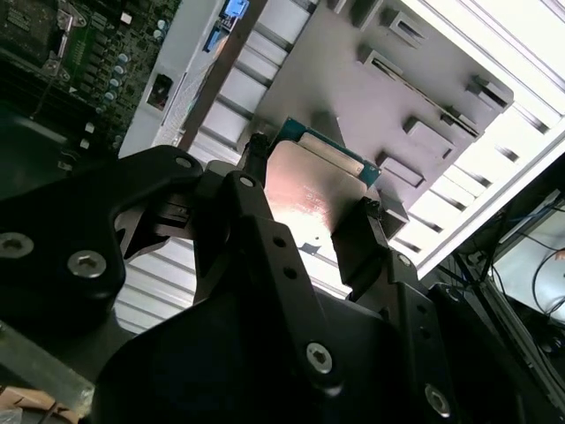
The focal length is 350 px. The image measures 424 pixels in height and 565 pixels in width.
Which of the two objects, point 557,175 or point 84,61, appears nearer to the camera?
point 84,61

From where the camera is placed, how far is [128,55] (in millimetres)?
323

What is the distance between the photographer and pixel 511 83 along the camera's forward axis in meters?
0.352

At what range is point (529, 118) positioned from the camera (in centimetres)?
37.3

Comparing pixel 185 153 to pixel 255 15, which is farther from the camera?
pixel 255 15

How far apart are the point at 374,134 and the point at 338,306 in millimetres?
323

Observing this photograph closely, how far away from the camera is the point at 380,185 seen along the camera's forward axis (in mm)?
413

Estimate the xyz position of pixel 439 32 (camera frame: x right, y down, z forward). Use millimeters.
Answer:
(148, -166, 324)

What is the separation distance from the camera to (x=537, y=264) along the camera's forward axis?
1392 millimetres

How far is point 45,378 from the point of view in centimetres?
5.7

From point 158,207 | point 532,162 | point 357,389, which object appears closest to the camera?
point 357,389

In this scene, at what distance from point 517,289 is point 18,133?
1748 millimetres

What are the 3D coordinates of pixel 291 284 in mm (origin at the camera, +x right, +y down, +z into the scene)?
(2, 16, 74)

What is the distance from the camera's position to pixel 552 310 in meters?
1.539

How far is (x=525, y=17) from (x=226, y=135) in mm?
310

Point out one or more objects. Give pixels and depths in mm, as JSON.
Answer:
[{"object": "cpu", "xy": [313, 190], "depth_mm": 148}]

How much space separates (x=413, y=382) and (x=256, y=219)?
5.0 cm

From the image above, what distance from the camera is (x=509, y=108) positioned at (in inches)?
14.43
